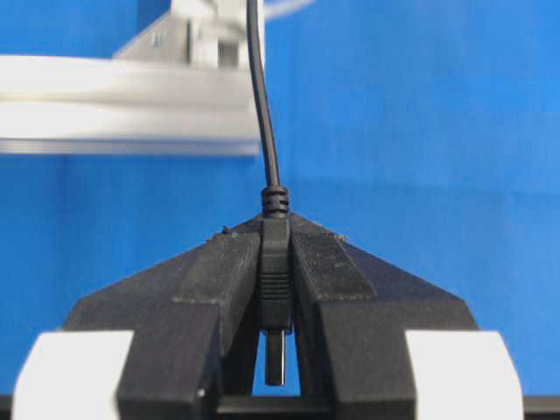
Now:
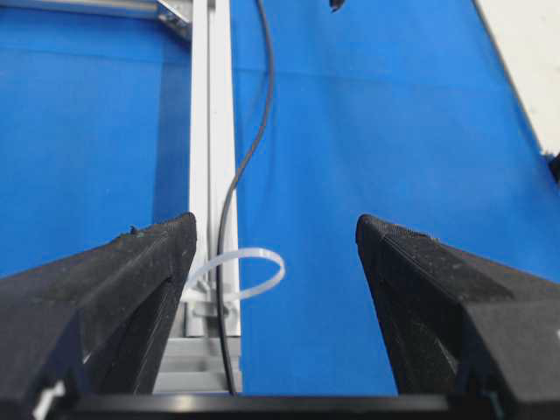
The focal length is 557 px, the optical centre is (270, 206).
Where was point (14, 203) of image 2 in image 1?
out of view
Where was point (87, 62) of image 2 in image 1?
out of view
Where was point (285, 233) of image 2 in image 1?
out of view
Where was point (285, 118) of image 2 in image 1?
out of view
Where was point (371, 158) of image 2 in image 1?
out of view
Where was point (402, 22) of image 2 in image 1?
out of view
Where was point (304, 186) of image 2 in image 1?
out of view
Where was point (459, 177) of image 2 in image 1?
out of view
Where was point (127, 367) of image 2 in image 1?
on the gripper
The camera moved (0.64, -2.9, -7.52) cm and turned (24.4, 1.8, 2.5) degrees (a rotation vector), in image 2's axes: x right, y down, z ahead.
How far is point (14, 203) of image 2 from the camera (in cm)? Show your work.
In image 1: out of view, so can't triangulate
Depth by eye ≈ 35.1 cm
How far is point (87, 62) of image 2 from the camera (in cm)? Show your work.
In image 1: out of view, so can't triangulate
Depth by eye ≈ 43.5 cm
